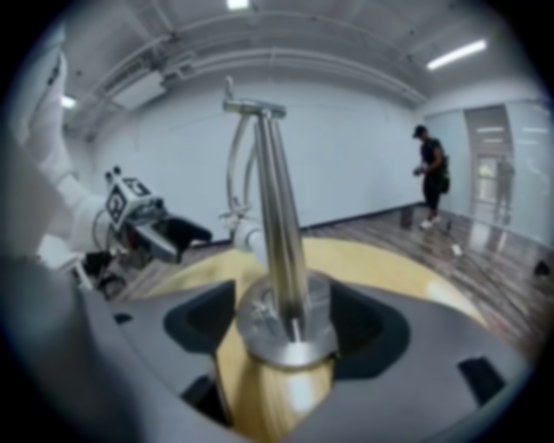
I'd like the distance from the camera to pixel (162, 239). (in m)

The camera is 0.15 meters from pixel (162, 239).

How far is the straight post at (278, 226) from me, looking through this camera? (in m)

0.11 meters or so.

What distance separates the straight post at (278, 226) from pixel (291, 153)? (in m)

Around 2.17 meters, point to point.

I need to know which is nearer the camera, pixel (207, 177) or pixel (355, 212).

Pretty sure it's pixel (207, 177).

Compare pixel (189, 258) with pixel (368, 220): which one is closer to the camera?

It's pixel (189, 258).

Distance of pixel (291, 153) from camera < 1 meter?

No

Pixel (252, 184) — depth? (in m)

It's about 2.04 meters away.

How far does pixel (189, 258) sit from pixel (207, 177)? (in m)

Best guess: 1.36 meters.

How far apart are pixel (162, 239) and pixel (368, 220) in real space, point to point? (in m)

I'd say 2.82 meters.

